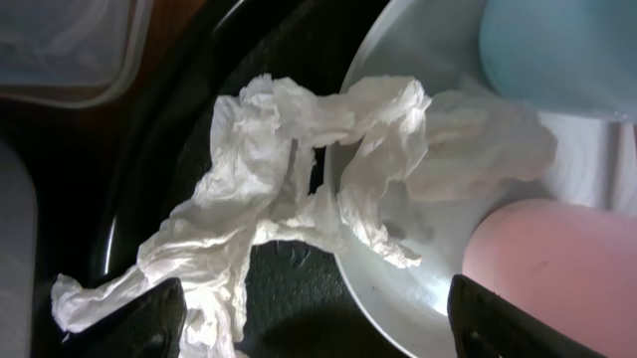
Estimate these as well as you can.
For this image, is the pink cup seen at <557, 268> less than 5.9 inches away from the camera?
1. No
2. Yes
2. Yes
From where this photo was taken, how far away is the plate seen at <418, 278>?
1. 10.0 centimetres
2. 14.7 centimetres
2. 14.7 centimetres
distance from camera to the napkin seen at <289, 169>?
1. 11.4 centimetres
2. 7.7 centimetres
1. 11.4 centimetres
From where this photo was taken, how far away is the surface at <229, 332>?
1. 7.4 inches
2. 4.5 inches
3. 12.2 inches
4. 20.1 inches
2. 4.5 inches
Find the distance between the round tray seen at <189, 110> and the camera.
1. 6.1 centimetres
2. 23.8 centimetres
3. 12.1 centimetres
3. 12.1 centimetres
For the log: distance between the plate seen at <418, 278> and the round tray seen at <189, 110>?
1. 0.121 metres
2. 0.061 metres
1. 0.121 metres
